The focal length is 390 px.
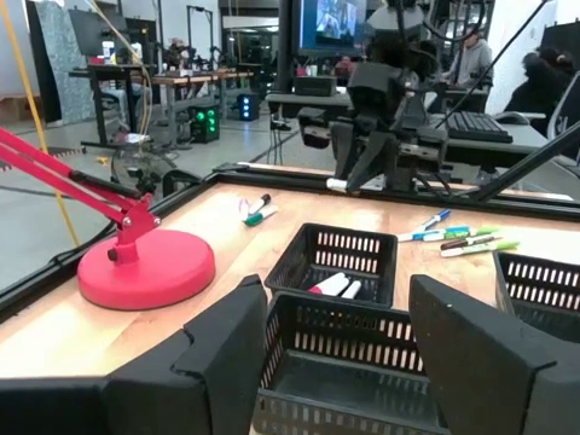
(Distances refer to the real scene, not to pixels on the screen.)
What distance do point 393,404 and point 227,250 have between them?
0.298m

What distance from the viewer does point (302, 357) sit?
34.3 cm

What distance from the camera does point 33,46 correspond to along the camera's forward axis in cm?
350.8

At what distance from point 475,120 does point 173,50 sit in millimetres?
3169

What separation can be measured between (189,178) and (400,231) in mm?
398

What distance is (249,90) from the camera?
4359 millimetres

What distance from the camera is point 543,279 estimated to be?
414mm

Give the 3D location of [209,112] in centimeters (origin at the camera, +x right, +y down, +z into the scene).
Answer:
(-78.4, -102.0, 384.3)

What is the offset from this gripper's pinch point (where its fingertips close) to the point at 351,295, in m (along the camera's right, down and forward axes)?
(0.054, 0.064, 0.313)

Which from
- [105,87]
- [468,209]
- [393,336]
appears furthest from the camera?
[105,87]

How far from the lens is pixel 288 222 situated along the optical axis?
24.56 inches

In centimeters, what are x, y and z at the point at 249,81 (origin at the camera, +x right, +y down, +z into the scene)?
(-44.9, -150.8, 436.2)

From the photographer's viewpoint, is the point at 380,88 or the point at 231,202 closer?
the point at 380,88

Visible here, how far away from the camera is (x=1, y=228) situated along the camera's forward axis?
2.488 metres

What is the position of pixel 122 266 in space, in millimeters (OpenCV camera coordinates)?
(-180, 53, 423)

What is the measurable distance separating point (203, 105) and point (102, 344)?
3.754 m

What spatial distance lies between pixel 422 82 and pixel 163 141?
3.523 metres

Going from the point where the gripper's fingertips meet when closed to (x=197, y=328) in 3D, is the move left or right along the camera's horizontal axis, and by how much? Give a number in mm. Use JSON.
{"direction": "left", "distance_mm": 30}

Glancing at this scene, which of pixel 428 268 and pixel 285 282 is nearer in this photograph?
pixel 285 282

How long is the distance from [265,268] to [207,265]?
0.076 metres

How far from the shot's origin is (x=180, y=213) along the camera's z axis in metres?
0.646

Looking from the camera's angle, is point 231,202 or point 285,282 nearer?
point 285,282

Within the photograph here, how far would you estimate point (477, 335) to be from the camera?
0.071 metres

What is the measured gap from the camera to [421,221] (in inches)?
25.58

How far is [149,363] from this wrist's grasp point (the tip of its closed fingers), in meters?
0.059

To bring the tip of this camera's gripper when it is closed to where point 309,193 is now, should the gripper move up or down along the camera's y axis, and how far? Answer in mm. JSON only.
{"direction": "up", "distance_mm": 66}

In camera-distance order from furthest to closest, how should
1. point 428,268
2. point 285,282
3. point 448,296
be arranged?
point 428,268 > point 285,282 > point 448,296
